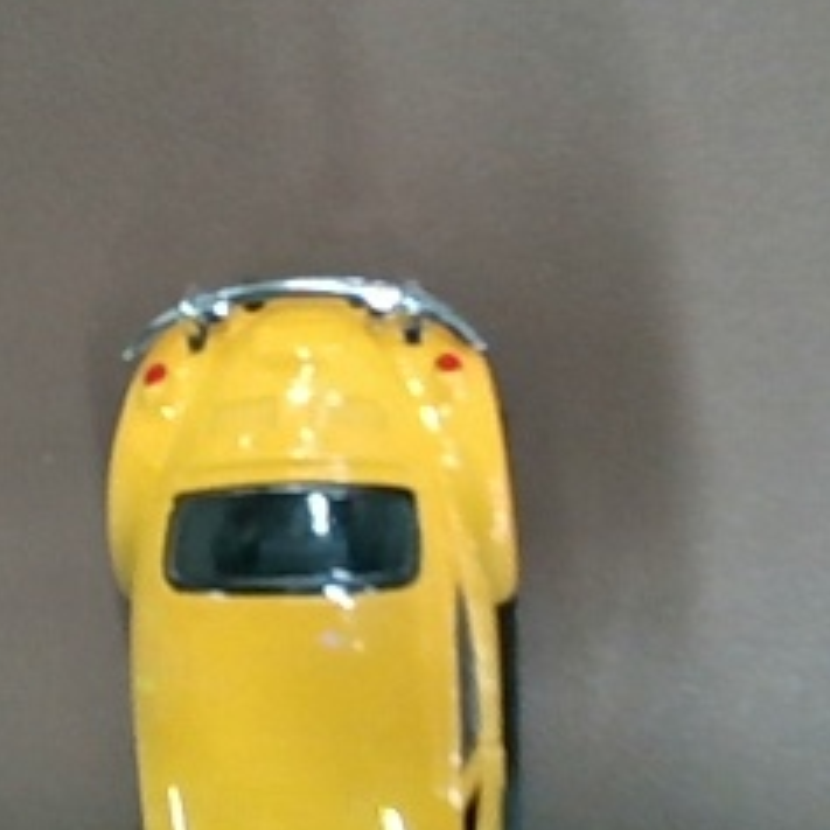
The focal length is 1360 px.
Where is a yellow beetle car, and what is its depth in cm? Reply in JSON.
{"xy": [309, 523], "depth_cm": 13.5}
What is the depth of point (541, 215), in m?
0.15
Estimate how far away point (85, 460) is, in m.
0.17
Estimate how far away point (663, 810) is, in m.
0.17
